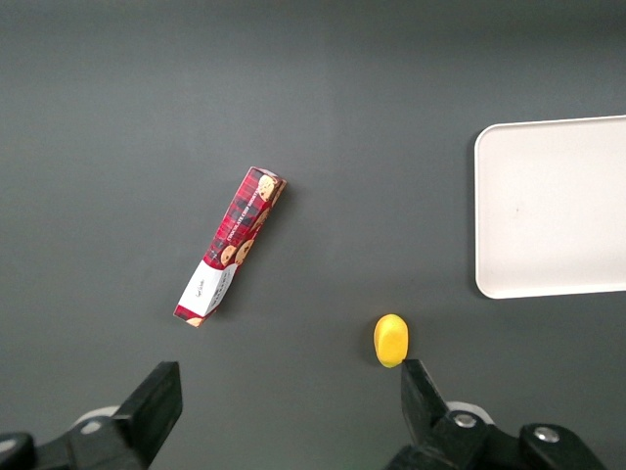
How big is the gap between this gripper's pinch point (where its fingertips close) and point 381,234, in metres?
0.45

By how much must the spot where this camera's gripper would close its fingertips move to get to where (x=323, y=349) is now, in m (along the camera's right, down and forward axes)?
(0.024, 0.124, 0.451)

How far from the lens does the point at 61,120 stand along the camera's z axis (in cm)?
57.4

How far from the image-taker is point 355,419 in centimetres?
62.9

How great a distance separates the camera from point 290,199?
0.58 metres

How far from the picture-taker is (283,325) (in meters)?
0.61

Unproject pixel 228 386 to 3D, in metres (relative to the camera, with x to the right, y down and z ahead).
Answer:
(-0.145, 0.241, 0.625)

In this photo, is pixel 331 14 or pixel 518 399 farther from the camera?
pixel 518 399

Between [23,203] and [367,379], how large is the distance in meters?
0.61

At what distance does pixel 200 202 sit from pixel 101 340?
0.28 metres

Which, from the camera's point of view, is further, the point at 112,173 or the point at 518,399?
the point at 518,399

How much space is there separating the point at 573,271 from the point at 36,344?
2.872 feet

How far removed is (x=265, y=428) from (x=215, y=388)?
4.25 inches

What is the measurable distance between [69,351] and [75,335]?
0.03 meters

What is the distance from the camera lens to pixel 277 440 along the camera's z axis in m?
0.64

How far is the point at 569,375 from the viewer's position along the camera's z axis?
617 mm

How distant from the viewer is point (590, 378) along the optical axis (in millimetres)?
618

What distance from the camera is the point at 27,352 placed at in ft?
2.04

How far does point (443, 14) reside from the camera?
55.0 centimetres

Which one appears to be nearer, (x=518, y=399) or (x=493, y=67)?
(x=493, y=67)

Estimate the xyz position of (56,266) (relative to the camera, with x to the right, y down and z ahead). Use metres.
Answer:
(-0.415, 0.042, 0.602)

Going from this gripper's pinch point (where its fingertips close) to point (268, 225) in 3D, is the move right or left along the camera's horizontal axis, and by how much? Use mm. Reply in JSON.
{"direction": "left", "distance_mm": 62}

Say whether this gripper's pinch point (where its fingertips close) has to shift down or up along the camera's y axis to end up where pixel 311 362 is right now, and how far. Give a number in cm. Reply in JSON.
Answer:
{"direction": "down", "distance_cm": 14.7}

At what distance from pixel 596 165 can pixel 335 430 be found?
587 mm

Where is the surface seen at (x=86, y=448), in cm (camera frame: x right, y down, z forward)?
(-5.7, 5.1, 9.3)
